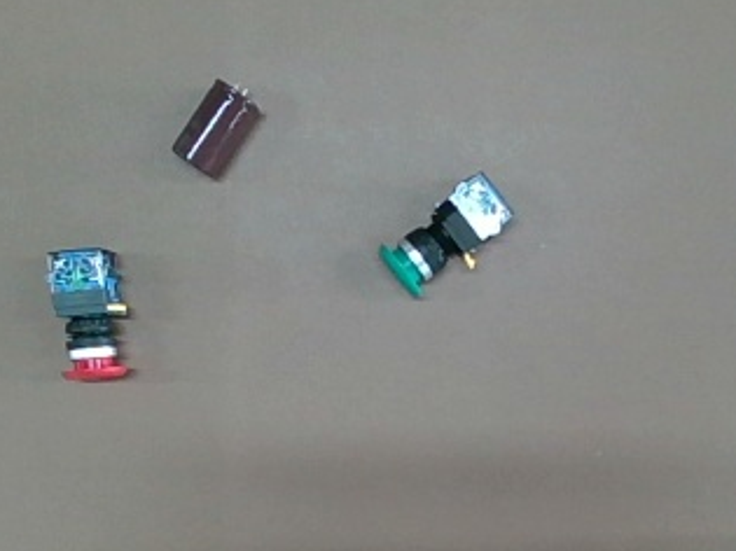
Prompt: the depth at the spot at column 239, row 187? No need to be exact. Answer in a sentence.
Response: From the lens, the spot at column 239, row 187 is about 0.57 m away.

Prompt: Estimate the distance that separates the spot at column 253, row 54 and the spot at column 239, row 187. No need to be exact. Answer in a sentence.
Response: Measured in 3D, the distance from the spot at column 253, row 54 to the spot at column 239, row 187 is 0.08 m.

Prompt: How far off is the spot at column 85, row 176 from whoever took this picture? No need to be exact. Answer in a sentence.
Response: The spot at column 85, row 176 sits 0.58 m from the camera.

